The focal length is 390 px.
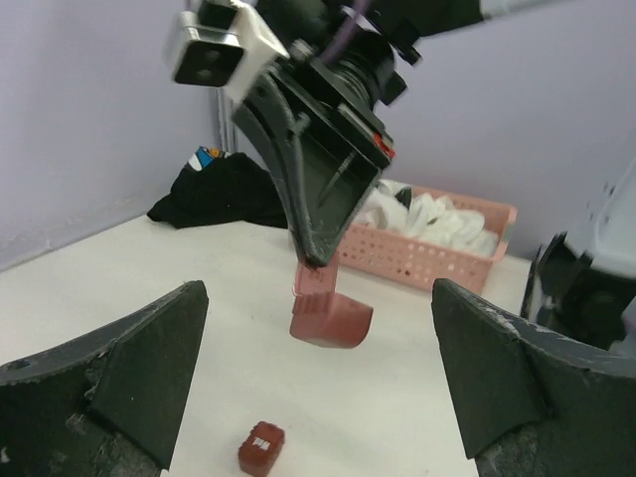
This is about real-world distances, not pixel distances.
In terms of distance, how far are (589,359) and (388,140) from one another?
203mm

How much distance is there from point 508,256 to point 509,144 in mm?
196

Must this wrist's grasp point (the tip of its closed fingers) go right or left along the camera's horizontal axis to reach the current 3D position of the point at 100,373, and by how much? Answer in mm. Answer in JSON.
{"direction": "left", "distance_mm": 43}

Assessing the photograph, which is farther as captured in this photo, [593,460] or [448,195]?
[448,195]

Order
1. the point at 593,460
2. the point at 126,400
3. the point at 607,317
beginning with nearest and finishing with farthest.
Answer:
the point at 593,460 < the point at 126,400 < the point at 607,317

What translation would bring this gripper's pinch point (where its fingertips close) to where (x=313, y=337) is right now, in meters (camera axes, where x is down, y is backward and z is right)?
(0.028, -0.037, -0.003)

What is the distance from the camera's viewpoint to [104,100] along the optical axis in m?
0.696

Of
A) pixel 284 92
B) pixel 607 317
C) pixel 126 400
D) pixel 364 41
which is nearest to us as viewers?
pixel 126 400

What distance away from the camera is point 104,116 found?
704mm

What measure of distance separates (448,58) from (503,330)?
675 millimetres

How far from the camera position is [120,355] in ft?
0.278

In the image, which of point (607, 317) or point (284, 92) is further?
point (607, 317)

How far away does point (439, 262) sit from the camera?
547 millimetres

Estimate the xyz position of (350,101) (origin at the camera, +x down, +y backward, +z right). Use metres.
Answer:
(-0.087, -0.247, 0.017)

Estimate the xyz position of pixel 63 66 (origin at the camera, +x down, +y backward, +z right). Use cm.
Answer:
(-27.8, -62.2, -42.3)

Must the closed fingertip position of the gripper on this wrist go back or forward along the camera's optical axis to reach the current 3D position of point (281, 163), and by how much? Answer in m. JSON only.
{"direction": "forward", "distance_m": 0.097}

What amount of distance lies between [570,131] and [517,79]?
12.0cm

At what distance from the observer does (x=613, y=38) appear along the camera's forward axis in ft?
1.794

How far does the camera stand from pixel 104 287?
22.09 inches

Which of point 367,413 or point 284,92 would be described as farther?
point 367,413

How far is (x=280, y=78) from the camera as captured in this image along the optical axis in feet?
0.776

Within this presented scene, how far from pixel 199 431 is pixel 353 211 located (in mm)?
270

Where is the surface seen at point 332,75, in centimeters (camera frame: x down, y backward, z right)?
(-10.5, -24.8, 0.5)

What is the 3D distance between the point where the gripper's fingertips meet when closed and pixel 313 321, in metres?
0.044

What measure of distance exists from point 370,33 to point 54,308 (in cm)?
51.9

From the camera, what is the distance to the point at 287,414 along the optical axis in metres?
0.384

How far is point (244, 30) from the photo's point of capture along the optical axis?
9.66 inches
